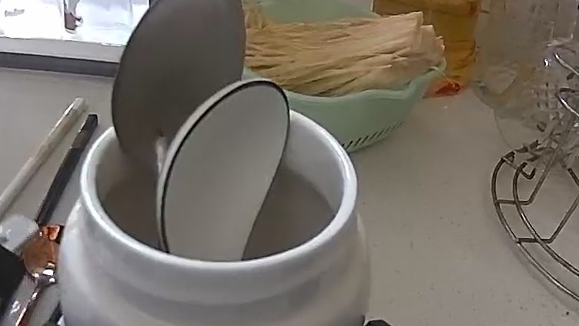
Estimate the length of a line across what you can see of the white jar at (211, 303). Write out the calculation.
True span ≈ 6.6 cm
Opposite edges: (64, 317), (368, 289)
Apparent span = √((368 - 64)² + (317 - 289)²) = 305 px
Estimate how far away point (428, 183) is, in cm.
34.1
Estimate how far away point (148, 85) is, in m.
0.114
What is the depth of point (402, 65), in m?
0.295
